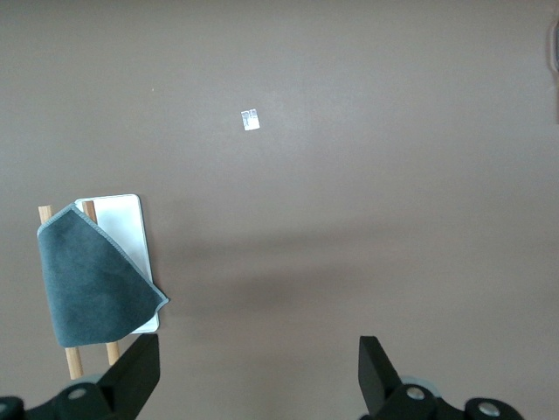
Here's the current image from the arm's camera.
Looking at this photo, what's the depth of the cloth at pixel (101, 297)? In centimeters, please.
46.9
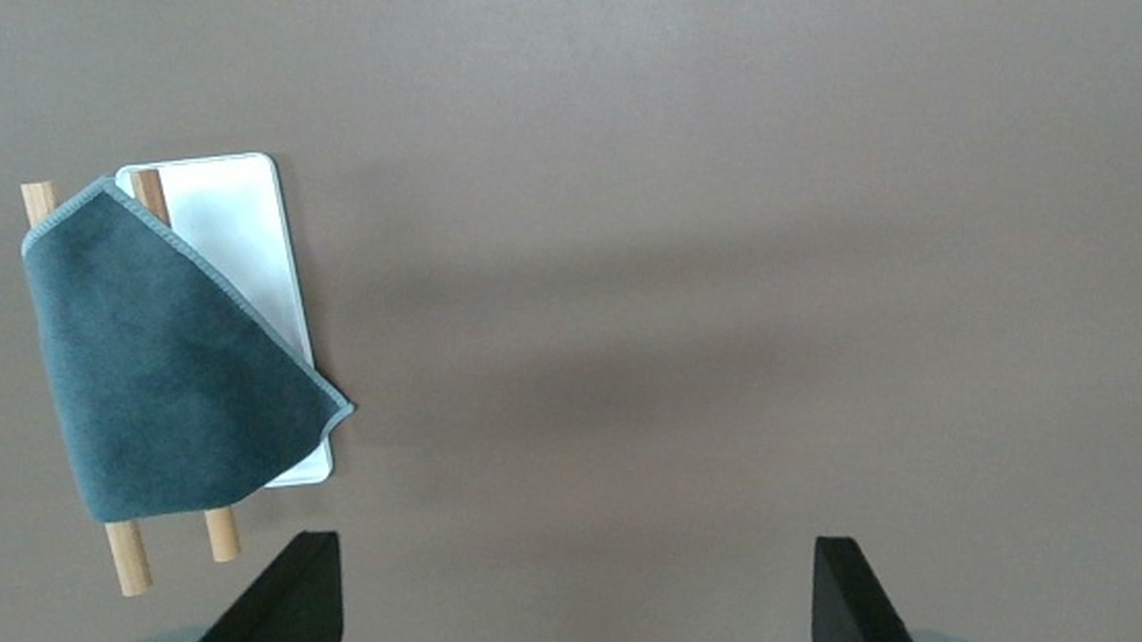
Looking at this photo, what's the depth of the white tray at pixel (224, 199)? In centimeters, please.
54.9
